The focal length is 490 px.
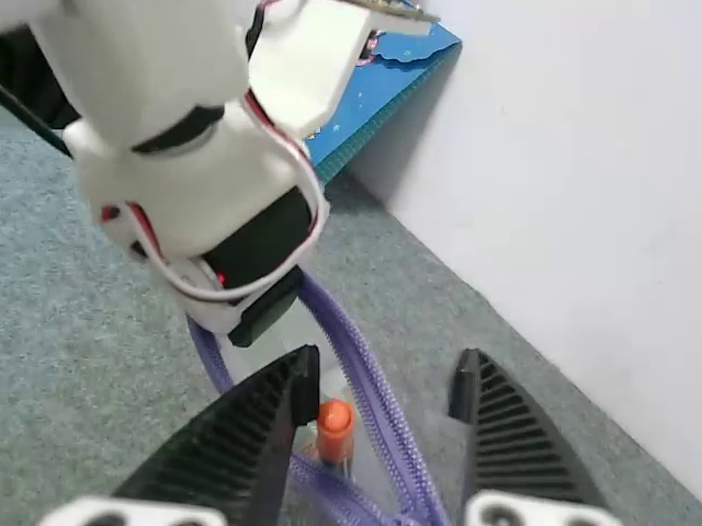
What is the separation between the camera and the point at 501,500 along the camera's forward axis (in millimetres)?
73

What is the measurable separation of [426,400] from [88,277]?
0.908 ft

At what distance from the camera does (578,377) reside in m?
0.483

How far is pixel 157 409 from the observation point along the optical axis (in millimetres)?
316

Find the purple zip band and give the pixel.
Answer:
(368, 384)

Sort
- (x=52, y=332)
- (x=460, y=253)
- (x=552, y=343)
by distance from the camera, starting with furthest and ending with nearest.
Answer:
(x=460, y=253)
(x=552, y=343)
(x=52, y=332)

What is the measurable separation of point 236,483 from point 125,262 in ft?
1.192

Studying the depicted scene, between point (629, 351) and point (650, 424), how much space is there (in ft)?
0.222

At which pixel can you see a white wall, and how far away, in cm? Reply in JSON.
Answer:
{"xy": [572, 197], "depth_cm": 47.2}

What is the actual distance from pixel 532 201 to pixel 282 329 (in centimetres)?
28.3

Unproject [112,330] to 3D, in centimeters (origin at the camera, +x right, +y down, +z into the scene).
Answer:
(-17.5, 4.7, 34.8)

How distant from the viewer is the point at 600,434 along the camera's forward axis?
432mm

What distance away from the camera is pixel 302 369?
11.7cm

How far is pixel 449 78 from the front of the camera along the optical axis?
55.1cm

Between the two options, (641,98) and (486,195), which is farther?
(486,195)

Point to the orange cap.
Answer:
(333, 429)

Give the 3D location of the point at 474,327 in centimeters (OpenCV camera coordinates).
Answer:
(11.1, 6.3, 48.8)

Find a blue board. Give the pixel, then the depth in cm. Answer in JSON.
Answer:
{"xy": [383, 77], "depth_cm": 53.7}

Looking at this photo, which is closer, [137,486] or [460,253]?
[137,486]

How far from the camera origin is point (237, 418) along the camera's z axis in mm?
97

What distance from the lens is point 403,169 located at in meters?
0.622
